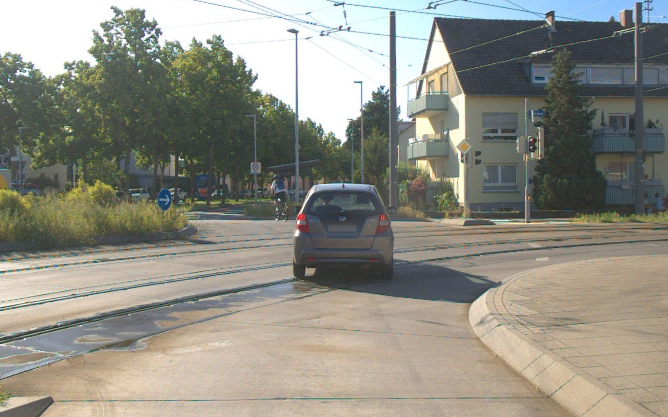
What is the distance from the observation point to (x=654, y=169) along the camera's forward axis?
41.6 meters

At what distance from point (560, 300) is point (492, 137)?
110 ft

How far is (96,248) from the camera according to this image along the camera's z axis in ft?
53.6

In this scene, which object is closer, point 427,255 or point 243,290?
point 243,290

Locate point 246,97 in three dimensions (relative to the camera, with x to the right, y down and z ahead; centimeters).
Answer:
(-813, -983, 6483)

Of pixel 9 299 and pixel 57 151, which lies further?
pixel 57 151

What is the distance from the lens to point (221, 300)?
9401mm

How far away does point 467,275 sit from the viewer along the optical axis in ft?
40.0

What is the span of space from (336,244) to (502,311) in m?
3.60

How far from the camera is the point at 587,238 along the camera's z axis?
19.5 metres

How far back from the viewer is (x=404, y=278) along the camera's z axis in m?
11.7

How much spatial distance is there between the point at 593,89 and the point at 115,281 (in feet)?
118

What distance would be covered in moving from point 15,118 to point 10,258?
134 ft

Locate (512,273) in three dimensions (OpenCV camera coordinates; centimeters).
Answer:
(316, 109, 1248)

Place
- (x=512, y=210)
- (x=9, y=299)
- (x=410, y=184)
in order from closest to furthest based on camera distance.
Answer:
(x=9, y=299), (x=512, y=210), (x=410, y=184)

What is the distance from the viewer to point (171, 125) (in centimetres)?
4907

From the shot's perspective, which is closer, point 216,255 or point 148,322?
point 148,322

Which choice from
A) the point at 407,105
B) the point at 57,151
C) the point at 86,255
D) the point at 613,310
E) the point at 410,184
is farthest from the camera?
the point at 57,151

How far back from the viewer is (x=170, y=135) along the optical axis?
50.2m

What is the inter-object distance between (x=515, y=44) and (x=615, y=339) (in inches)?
1574

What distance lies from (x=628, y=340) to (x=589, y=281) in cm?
382

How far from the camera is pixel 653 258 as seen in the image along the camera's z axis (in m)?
13.2

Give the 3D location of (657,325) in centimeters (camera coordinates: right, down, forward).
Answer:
(310, 107, 681)
